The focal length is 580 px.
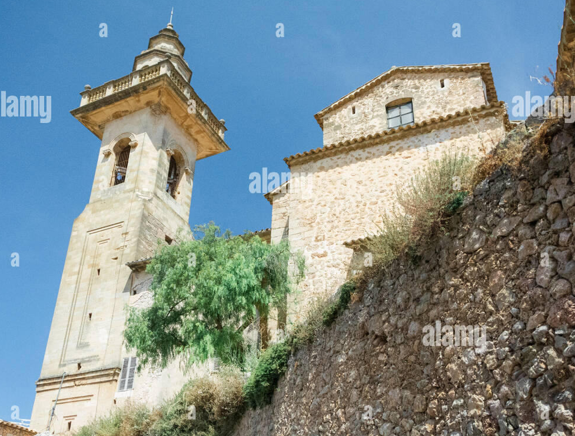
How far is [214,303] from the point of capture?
47.2ft

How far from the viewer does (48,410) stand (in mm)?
22123

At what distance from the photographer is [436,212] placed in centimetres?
671

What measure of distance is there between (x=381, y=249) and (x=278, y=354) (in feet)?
12.6

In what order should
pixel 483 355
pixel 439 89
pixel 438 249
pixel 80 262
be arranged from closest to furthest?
pixel 483 355 < pixel 438 249 < pixel 439 89 < pixel 80 262

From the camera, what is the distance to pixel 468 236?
617 centimetres

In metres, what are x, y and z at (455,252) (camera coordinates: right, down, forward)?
(1.81, 0.37, 6.31)

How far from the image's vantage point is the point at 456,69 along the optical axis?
18.4 meters

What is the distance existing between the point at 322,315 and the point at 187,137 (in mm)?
22555

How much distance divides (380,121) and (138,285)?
37.8 feet

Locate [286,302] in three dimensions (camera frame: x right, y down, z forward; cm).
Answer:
(-2, 224, 1556)

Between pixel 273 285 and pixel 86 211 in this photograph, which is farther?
pixel 86 211

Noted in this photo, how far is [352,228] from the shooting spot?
16.2m

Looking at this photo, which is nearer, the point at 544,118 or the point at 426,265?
the point at 544,118

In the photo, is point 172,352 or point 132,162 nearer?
point 172,352

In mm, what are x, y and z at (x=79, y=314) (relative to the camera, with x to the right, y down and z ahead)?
(-8545, 3966, 23949)

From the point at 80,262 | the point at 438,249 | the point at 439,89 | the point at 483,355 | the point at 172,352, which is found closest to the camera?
the point at 483,355

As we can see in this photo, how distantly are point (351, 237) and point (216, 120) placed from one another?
706 inches

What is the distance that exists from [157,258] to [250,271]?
3.46 m

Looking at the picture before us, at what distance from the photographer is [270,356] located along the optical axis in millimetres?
10864

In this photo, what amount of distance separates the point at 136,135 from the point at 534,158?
2476 cm

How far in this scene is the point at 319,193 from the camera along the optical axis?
56.6 feet

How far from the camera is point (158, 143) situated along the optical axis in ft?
91.3
